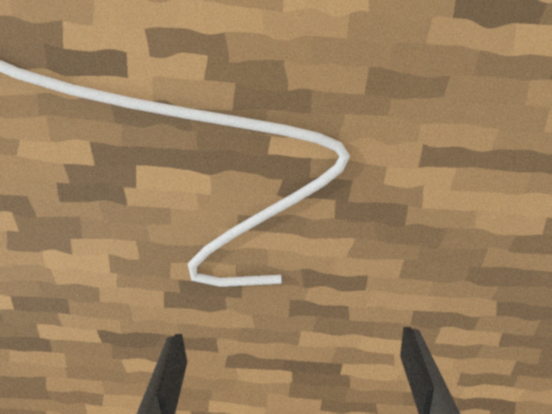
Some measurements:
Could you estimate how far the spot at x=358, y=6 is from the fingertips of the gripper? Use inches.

about 5.0 in

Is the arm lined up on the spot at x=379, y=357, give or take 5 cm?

nope

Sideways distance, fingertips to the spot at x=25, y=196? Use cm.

left: 12.6 cm

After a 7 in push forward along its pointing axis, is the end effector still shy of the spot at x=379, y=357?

nope

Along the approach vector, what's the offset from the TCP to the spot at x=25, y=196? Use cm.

about 8.4 cm

